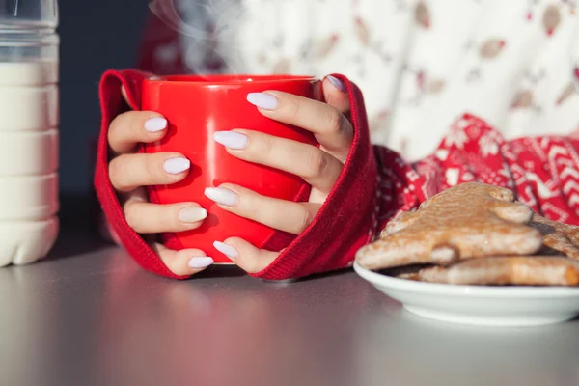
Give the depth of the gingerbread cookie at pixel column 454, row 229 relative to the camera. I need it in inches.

about 22.0 inches

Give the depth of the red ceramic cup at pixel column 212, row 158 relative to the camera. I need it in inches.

about 25.3 inches

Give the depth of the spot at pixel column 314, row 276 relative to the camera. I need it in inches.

about 27.3 inches

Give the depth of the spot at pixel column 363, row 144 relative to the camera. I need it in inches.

about 26.8 inches

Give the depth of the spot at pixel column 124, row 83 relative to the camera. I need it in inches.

about 27.2 inches

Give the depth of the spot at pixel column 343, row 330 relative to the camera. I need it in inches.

about 23.0 inches

